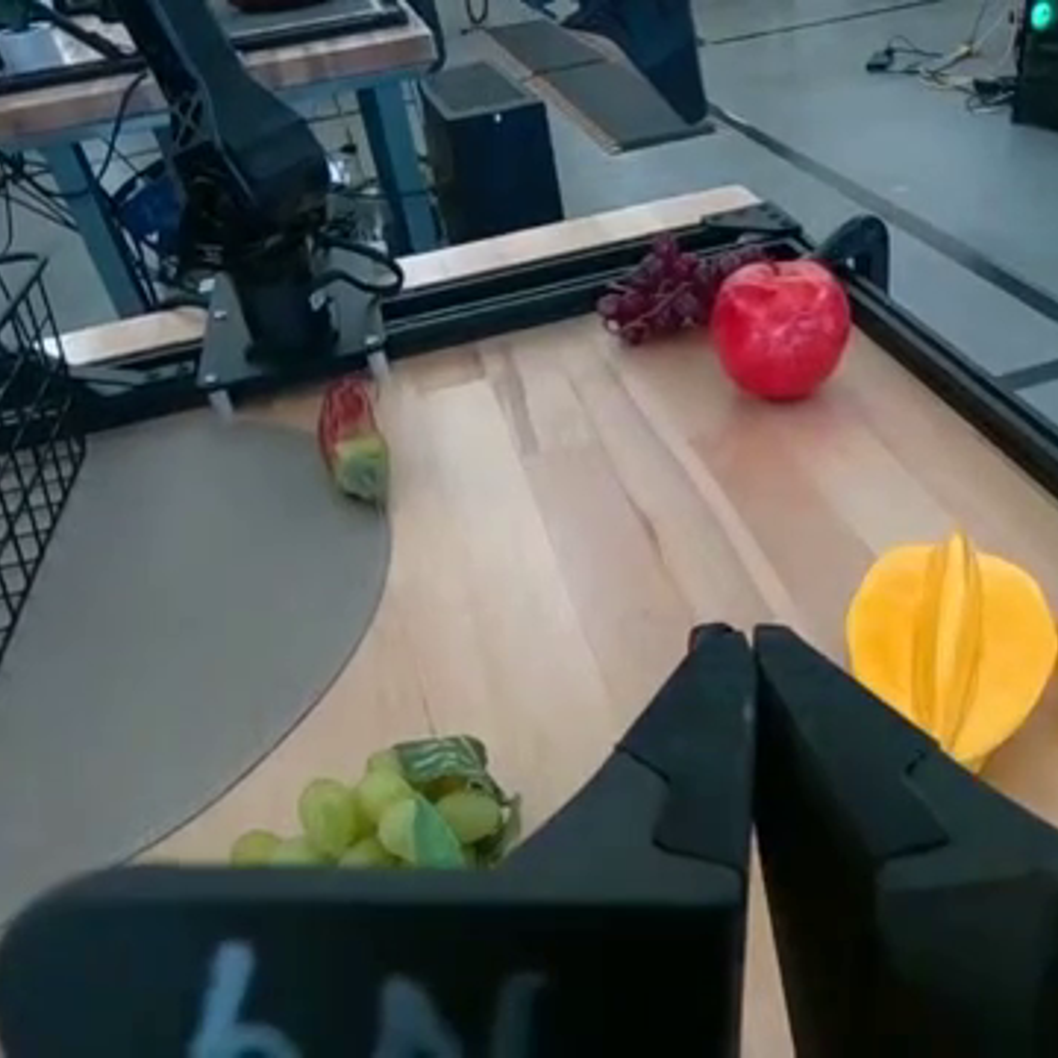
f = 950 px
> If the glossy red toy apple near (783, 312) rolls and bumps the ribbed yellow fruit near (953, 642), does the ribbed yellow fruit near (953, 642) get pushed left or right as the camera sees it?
Right
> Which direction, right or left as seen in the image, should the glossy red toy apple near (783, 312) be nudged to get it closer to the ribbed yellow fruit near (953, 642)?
Right
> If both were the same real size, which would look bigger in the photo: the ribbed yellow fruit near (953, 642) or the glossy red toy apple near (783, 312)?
The ribbed yellow fruit
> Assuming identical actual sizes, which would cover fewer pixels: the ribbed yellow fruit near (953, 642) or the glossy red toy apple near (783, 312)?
The glossy red toy apple
